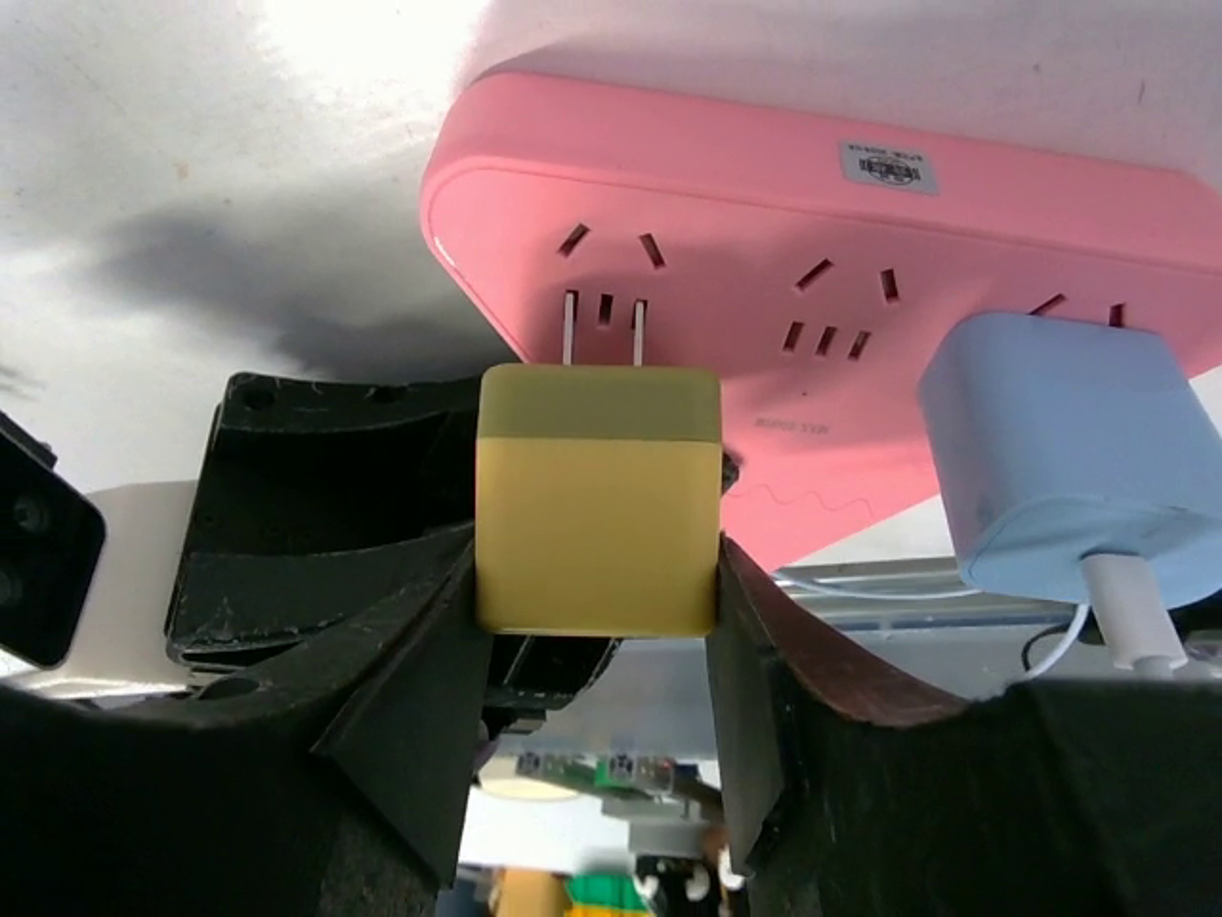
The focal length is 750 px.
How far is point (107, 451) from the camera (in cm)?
29.0
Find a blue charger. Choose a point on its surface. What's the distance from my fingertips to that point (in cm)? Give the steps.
Where the fingertips would meet: pixel (599, 548), depth: about 14.9 cm
Blue charger: pixel (1075, 440), depth: about 11.6 cm
Forward = object depth - fingertip depth = 11.6 - 14.9 = -3.3 cm
Right of the fingertips: about 7.6 cm
Down from the fingertips: about -2.1 cm
Total distance = sqrt(forward^2 + right^2 + down^2) = sqrt((-3.3)^2 + 7.6^2 + (-2.1)^2) = 8.5 cm
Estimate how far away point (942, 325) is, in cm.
13.8
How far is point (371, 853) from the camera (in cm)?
7.8
